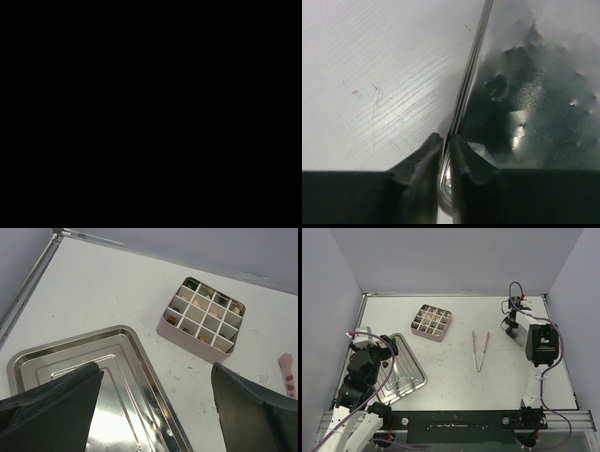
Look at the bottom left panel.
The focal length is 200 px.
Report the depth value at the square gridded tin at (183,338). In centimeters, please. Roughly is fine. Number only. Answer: 46
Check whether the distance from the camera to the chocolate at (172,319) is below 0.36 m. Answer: no
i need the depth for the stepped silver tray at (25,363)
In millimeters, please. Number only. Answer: 402
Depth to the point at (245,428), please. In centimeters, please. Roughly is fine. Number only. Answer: 8
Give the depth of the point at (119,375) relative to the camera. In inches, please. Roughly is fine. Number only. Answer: 17
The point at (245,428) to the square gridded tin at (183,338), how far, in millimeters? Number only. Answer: 382
